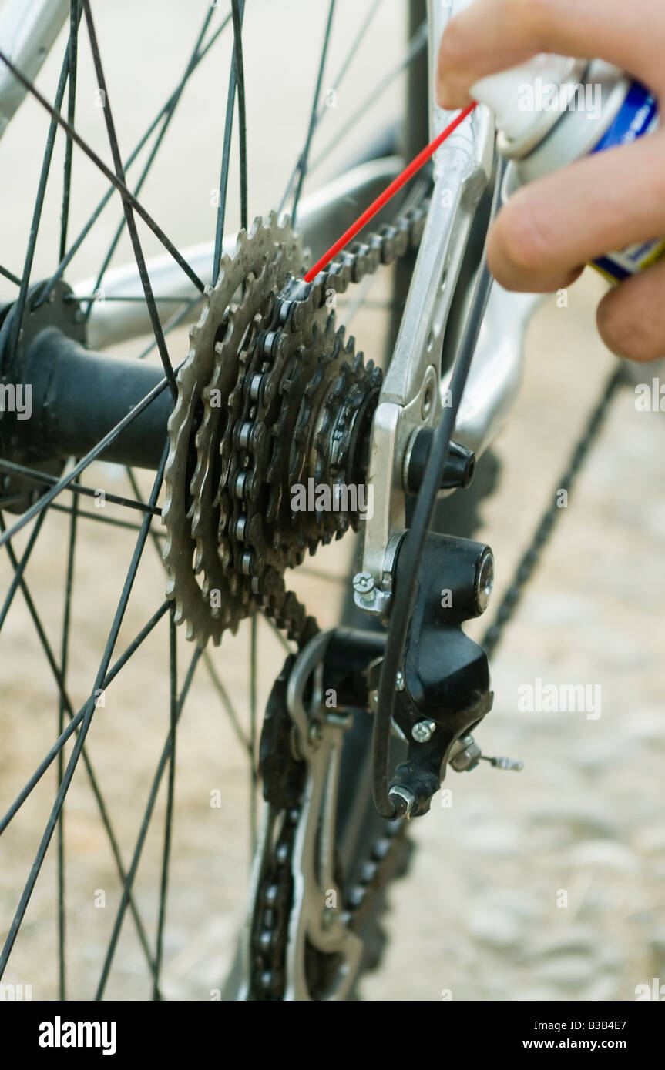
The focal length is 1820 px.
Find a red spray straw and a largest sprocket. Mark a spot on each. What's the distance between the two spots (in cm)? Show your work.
Red spray straw: at (389, 192), depth ≈ 47.3 cm
Largest sprocket: at (256, 439), depth ≈ 45.5 cm
Difference across the image ≈ 7.4 cm
Depth difference = 47.3 - 45.5 = 1.8 cm
Straight-line distance = √(difference across the image² + depth difference²) = √(7.4² + 1.8²) = 7.6 cm
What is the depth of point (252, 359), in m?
0.461
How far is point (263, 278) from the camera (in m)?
0.476
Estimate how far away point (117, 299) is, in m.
0.562
